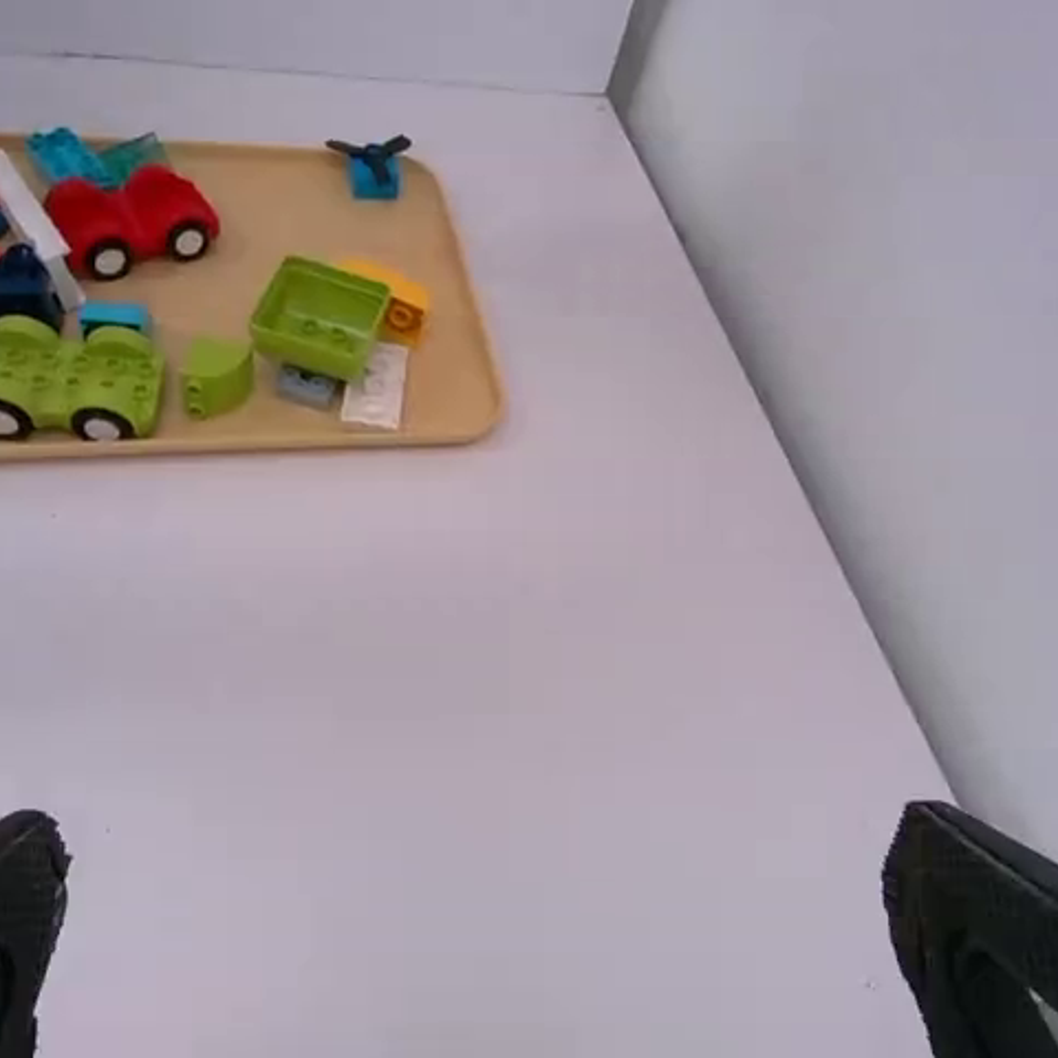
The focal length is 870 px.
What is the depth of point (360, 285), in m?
0.487
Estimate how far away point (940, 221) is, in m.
0.448
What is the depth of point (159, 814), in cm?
35.0
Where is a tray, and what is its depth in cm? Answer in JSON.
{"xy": [285, 203], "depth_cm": 58.1}
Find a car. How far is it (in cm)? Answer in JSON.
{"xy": [157, 214], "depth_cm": 51.0}
